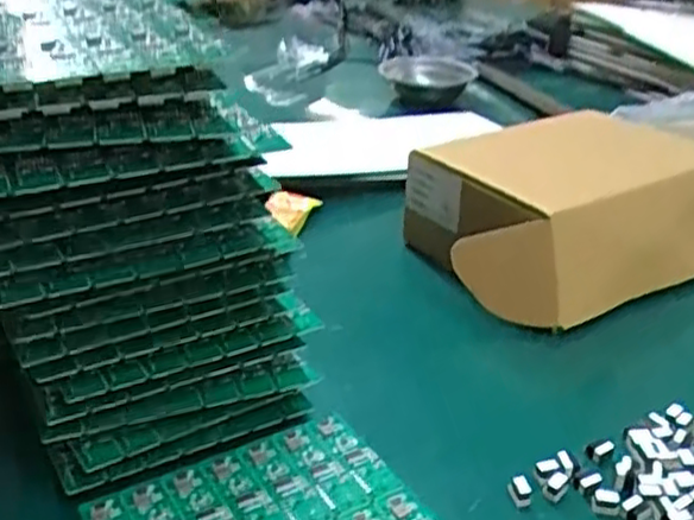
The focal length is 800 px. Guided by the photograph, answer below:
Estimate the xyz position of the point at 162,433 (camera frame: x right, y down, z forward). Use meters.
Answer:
(-0.102, 0.096, 0.436)

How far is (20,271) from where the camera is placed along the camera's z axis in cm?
35.5

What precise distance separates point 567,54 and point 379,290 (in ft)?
2.44

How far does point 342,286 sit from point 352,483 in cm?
23.7

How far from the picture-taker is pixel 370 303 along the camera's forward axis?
622 mm

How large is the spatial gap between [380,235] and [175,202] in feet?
1.17

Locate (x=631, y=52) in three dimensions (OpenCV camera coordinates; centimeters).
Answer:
(40.7, -29.7, 117.0)

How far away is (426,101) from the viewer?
108.4 cm

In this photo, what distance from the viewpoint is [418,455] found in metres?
0.52

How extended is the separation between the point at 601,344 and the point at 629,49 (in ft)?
2.31

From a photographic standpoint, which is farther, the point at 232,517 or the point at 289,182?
the point at 289,182

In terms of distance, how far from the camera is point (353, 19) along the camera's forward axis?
1555mm

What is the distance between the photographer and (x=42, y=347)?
0.38m

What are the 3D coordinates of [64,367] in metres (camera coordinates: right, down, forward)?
(-0.141, 0.054, 0.393)

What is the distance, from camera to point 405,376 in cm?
55.3

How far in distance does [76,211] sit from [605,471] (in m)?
0.32

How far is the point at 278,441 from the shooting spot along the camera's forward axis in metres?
0.44

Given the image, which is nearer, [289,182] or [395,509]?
[395,509]

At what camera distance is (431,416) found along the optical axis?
53.6cm

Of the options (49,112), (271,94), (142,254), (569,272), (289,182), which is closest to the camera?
(49,112)

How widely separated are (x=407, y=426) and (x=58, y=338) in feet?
0.79

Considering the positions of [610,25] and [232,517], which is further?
[610,25]

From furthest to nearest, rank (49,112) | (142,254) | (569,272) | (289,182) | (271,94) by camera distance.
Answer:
(271,94), (289,182), (569,272), (142,254), (49,112)
